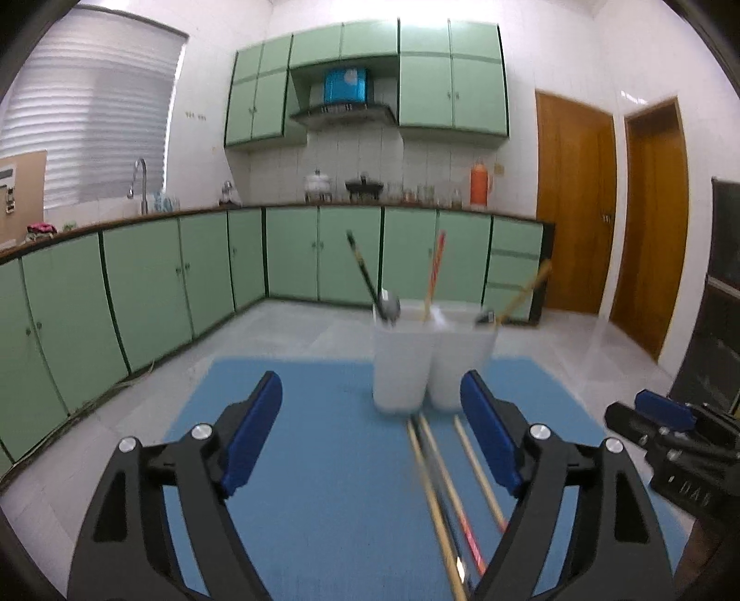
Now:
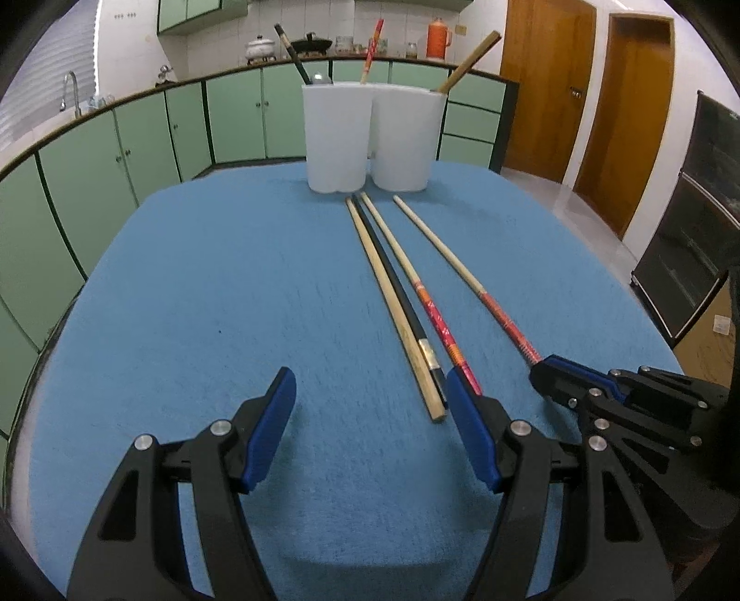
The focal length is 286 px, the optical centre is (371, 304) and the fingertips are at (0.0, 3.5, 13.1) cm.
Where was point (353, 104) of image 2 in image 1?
[419, 346]
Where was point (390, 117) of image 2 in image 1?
[448, 352]
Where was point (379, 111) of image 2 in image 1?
[439, 350]
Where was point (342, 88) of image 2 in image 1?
[409, 334]
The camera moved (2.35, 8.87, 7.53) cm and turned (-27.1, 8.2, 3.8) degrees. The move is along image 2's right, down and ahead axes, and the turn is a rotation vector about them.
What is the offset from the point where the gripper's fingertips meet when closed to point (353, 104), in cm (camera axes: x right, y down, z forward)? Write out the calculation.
Same point in image 1: (419, 346)
Lens distortion: too large to triangulate
Depth ≈ 22.8 cm
Right of the camera ≈ -1.8 cm
Down from the camera ≈ -19.4 cm
Offset = (right, down, depth) - fingertips = (-1.8, -19.4, 22.8) - (0.0, 3.5, 13.1) = (-1.8, -22.9, 9.7) cm
Between the fingers? no
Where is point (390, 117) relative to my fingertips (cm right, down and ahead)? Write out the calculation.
Same point in image 1: (448, 352)
Lens distortion: too large to triangulate
Depth ≈ 24.7 cm
Right of the camera ≈ 1.9 cm
Down from the camera ≈ -19.1 cm
Offset = (right, down, depth) - fingertips = (1.9, -19.1, 24.7) - (0.0, 3.5, 13.1) = (1.9, -22.6, 11.6) cm
Between the fingers? no
